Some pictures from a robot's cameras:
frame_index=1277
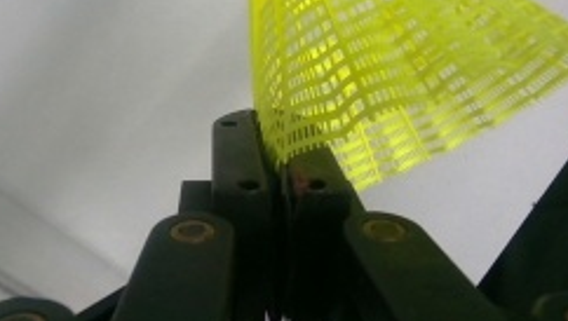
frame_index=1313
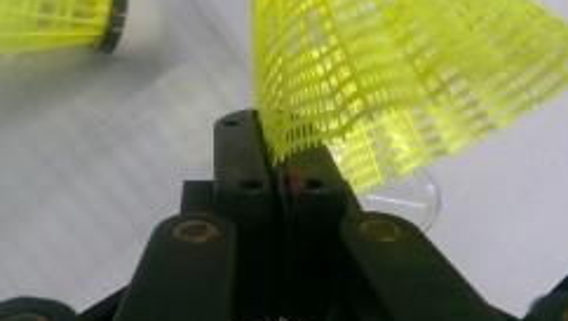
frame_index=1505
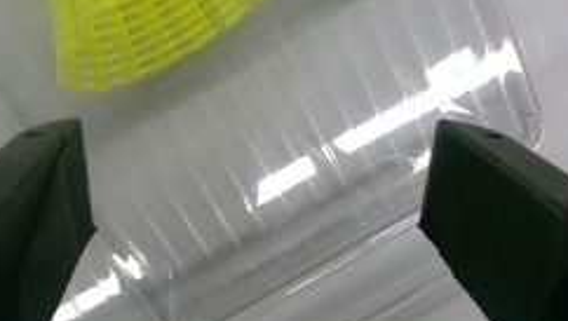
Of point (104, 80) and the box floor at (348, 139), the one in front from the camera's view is point (104, 80).
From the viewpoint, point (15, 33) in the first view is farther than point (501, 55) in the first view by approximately 6.2cm.
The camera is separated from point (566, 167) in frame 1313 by 28.4cm.
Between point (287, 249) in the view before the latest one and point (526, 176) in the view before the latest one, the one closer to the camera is point (287, 249) in the view before the latest one.
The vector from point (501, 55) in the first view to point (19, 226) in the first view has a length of 15.0cm.
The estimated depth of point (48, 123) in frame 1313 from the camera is 19.6cm.
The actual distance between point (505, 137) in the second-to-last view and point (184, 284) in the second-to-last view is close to 24.1cm.
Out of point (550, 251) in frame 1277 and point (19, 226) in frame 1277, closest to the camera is point (19, 226) in frame 1277.
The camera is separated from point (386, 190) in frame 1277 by 21.6cm.
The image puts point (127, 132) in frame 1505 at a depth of 15.7cm.
